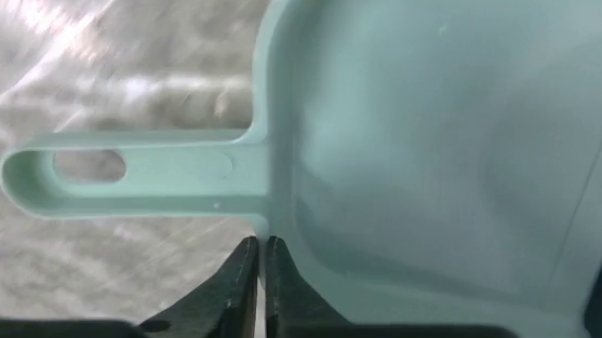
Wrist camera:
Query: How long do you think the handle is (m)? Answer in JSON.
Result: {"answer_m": 0.10}
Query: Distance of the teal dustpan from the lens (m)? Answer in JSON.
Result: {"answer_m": 0.15}
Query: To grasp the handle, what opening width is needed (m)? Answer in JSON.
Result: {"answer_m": 0.03}
